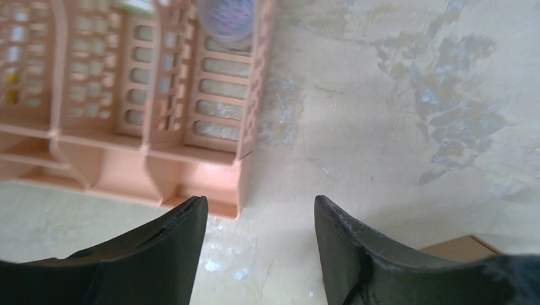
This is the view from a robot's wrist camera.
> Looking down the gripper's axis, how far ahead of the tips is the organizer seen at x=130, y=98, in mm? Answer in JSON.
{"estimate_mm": 177}
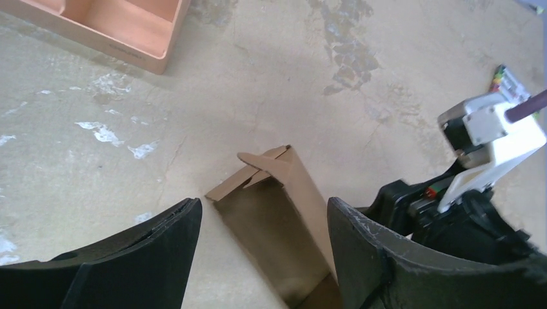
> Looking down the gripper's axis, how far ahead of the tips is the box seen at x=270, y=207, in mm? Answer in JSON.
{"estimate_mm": 96}
